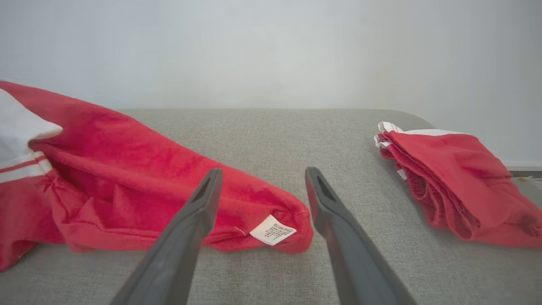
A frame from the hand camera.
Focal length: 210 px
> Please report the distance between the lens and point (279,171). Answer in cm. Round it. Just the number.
26
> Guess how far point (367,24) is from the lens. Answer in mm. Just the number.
447
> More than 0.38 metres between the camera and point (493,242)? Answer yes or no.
no
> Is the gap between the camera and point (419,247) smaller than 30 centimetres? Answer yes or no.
yes
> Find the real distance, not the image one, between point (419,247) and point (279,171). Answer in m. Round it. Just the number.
0.16
